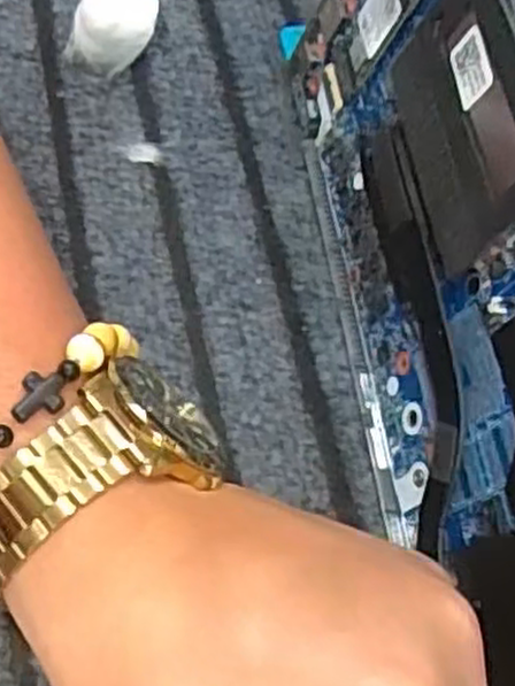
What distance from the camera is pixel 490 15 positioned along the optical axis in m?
0.24

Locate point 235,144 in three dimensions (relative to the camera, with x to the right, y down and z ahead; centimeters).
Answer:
(-0.9, -7.9, 34.7)

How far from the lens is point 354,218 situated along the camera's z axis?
30.1cm

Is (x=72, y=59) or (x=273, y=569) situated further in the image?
(x=72, y=59)

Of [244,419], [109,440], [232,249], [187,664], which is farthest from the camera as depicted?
[232,249]

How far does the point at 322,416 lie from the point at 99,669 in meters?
0.14

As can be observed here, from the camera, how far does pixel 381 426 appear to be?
27.5cm

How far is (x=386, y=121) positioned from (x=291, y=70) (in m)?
0.08

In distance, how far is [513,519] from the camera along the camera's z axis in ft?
0.72

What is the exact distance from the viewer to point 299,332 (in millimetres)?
308

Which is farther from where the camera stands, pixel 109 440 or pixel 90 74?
pixel 90 74

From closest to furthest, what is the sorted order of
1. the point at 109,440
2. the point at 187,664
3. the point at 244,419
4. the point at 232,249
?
the point at 187,664, the point at 109,440, the point at 244,419, the point at 232,249

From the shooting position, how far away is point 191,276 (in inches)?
12.28

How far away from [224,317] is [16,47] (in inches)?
5.85

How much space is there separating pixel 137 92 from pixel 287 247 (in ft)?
0.30

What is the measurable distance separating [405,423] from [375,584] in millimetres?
92

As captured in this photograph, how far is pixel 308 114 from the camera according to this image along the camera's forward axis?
0.34m

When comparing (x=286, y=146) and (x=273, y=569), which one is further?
(x=286, y=146)

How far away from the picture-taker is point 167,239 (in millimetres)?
318

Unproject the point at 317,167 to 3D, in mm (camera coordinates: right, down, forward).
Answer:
(22, -65, 328)

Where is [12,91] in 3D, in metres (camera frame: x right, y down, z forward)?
(-0.097, -0.100, 0.337)

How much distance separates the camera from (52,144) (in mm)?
331
